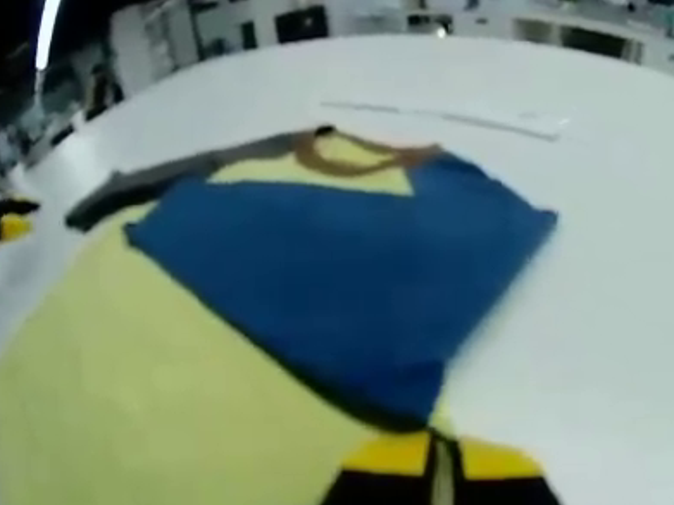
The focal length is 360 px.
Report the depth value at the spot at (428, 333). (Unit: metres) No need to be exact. 0.14 m
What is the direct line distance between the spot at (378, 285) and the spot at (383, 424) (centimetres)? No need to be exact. 7 cm
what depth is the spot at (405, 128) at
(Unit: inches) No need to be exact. 13 in
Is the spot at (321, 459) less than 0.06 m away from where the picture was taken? No
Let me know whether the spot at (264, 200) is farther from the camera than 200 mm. Yes
